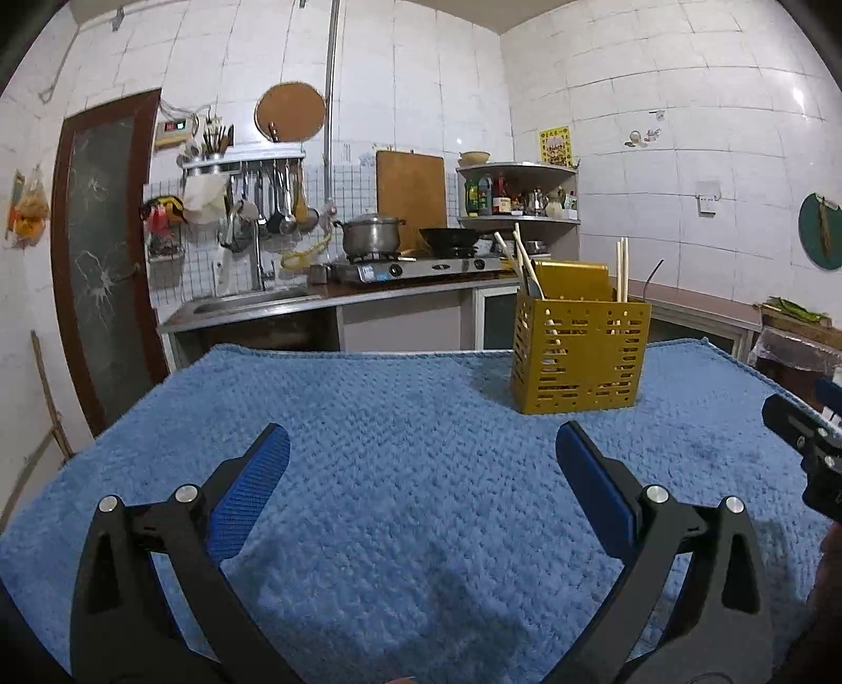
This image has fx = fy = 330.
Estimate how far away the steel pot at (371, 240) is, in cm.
136.1
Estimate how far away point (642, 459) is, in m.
0.242
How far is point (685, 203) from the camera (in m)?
1.128
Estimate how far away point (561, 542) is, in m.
0.173
